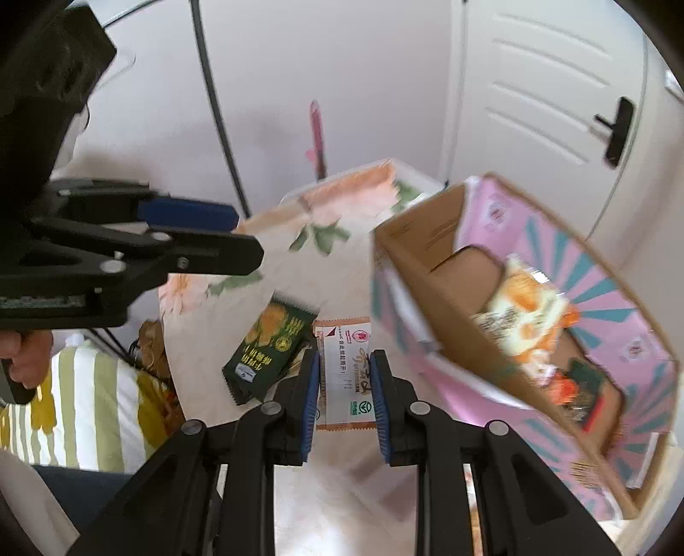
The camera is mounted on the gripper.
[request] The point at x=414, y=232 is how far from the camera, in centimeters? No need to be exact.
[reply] 21 centimeters.
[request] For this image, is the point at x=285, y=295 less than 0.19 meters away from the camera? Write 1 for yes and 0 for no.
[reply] 0
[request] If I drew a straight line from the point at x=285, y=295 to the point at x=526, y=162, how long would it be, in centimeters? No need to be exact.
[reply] 108 centimeters.
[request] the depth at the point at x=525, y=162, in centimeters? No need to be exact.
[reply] 78 centimeters.
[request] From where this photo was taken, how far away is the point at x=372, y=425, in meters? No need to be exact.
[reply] 0.10 meters.
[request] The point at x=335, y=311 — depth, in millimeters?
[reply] 262 millimeters.
